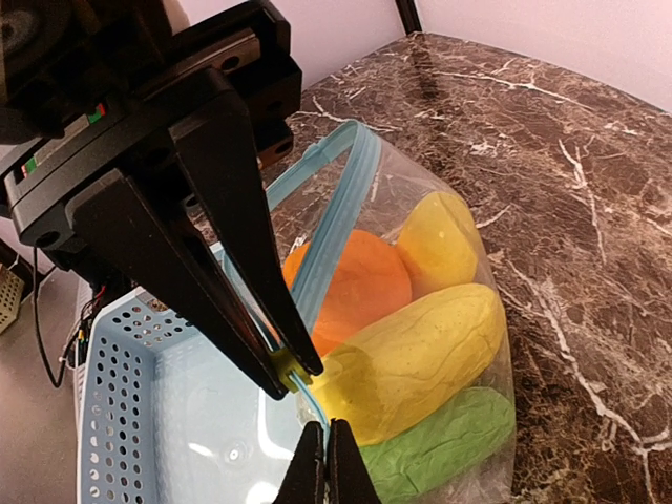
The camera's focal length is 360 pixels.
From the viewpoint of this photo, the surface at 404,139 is 43.1 centimeters away.
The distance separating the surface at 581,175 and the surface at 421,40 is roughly 48.1 centimeters.
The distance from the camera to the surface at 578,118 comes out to 34.2 centimeters.
